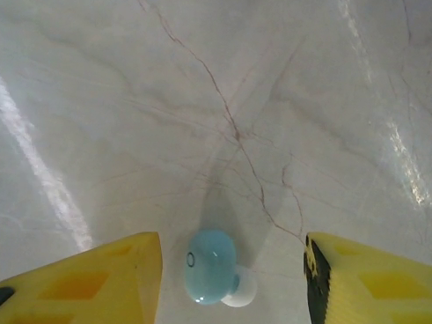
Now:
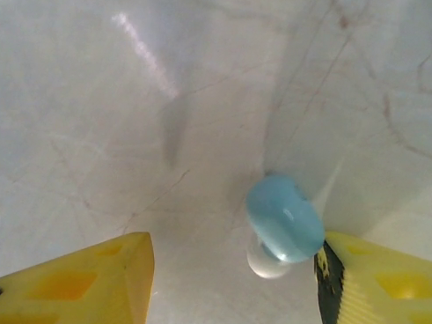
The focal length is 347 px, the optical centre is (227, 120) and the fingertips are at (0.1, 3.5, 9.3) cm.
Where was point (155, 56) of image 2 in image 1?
[92, 143]
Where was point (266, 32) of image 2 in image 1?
[184, 136]
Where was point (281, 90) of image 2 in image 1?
[191, 178]
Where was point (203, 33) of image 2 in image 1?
[136, 130]
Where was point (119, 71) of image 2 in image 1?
[57, 152]
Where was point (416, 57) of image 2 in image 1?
[281, 163]
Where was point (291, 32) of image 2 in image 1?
[202, 138]
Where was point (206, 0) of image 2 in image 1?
[142, 107]
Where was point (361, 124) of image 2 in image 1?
[245, 206]
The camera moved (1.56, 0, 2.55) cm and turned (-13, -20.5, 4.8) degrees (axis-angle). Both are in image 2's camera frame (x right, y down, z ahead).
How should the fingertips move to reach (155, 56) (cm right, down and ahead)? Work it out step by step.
In image 1: (92, 143)
Lens distortion: small
With the camera's turn undone = (92, 143) rotated by (13, 20.5, -4.8) degrees = (221, 70)
Disparity in x = 221 - 155 = 66 px
Pixels from centre = 221 - 227 = -6 px
Depth = (focal length * move right - pixels from centre * move ahead) / disparity = (347 * 1.56 - (-6) * 2.55) / 66 = (541.32 - (-15.3)) / 66 = 556.62 / 66 = 8.4 cm
Right of the camera = (x - centre x) * depth / focal length = (155 - 227) * 8.4 / 347 = -1.7 cm
Down from the camera = (y - centre y) * depth / focal length = (56 - 120) * 8.4 / 347 = -1.5 cm
Offset = (right, down, depth) - fingertips = (-1.7, -1.5, 8.4) - (0.1, 3.5, 9.3) = (-1.8, -5.0, -0.9) cm
Is that point where the fingertips would close? no
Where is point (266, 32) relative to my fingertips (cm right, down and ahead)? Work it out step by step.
In image 1: (184, 136)
Lens distortion: small
With the camera's turn undone = (184, 136) rotated by (13, 20.5, -4.8) degrees = (309, 54)
Disparity in x = 309 - 266 = 43 px
Pixels from centre = 309 - 227 = 82 px
Depth = (focal length * move right - pixels from centre * move ahead) / disparity = (347 * 1.56 - 82 * 2.55) / 43 = (541.32 - 209.1) / 43 = 332.22 / 43 = 7.7 cm
Right of the camera = (x - centre x) * depth / focal length = (266 - 227) * 7.7 / 347 = 0.9 cm
Down from the camera = (y - centre y) * depth / focal length = (32 - 120) * 7.7 / 347 = -2.0 cm
Offset = (right, down, depth) - fingertips = (0.9, -2.0, 7.7) - (0.1, 3.5, 9.3) = (0.8, -5.5, -1.6) cm
Is that point where the fingertips would close? no
